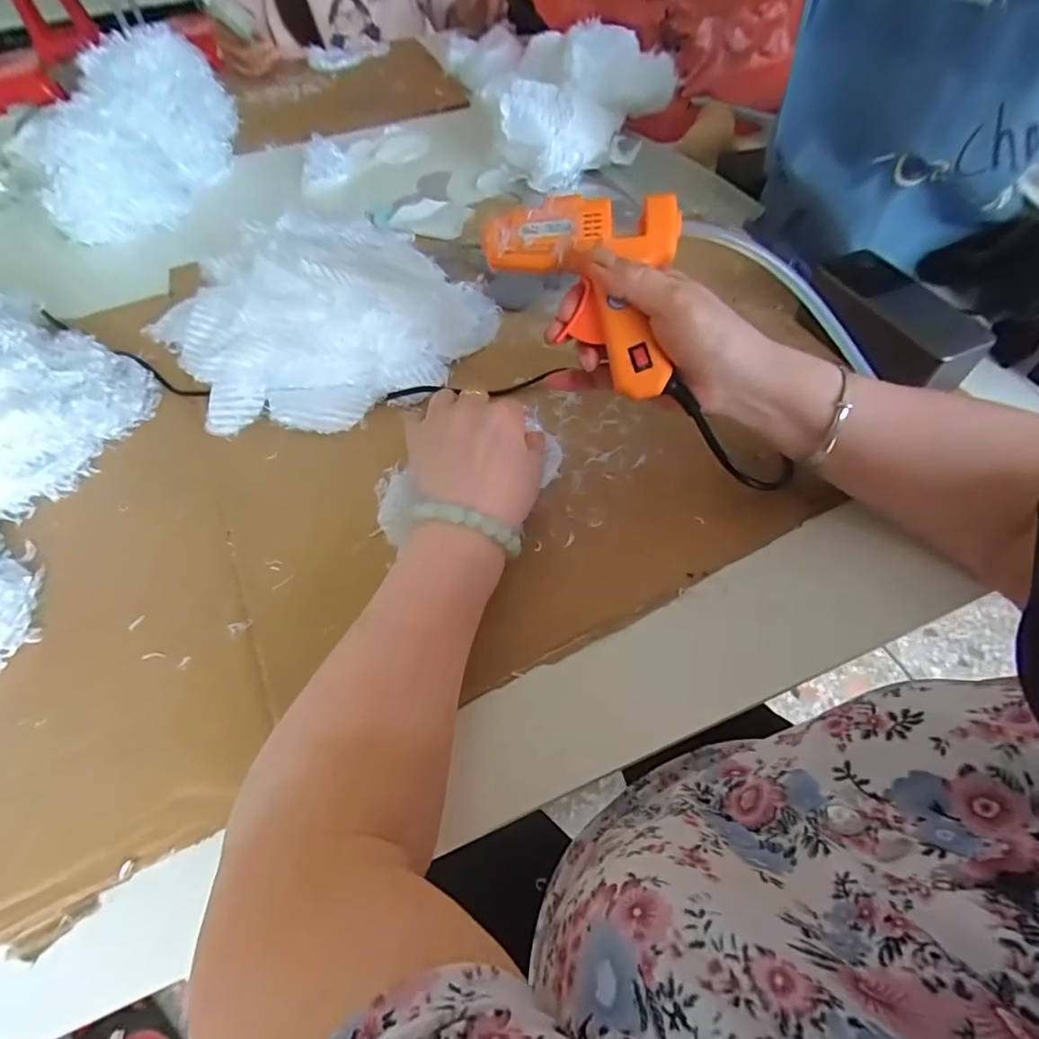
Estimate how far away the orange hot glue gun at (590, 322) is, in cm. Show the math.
Edges: (647, 195), (646, 399)
Actual size ≈ 12.3 cm
Size in the image = √((647 − 646)² + (399 − 195)²) = 204 px
Focal length ≈ 530 px
Distance = focal length × actual size ÷ size in the image = 530 × 12.3 ÷ 204 = 32.0 cm
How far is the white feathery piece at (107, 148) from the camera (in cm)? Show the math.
Edges: (43, 207), (212, 69)
Actual size ≈ 26.0 cm
Size in the image = √((212 − 43)² + (207 − 69)²) = 218 px
Distance = focal length × actual size ÷ size in the image = 530 × 26.0 ÷ 218 = 63.2 cm
